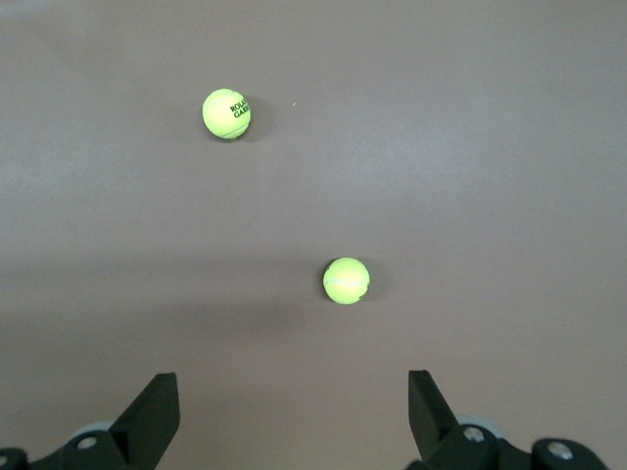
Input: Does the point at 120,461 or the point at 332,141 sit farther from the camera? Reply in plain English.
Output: That's the point at 332,141.
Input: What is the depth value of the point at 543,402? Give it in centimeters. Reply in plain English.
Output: Roughly 61.8 cm.
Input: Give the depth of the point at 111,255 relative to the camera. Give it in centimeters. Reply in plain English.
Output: Approximately 63.1 cm.
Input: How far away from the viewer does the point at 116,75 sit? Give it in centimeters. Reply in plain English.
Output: The depth is 60.6 cm.
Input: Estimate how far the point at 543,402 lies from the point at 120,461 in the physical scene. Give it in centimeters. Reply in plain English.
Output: Close to 70.2 cm.
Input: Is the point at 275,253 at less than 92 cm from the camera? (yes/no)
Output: yes
